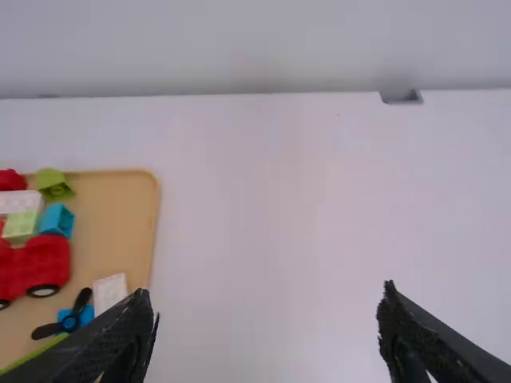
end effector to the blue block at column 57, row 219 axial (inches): 8.8
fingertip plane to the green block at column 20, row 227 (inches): 8.8
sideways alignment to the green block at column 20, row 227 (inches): 10.6 left
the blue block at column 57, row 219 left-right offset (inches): 8.9 left
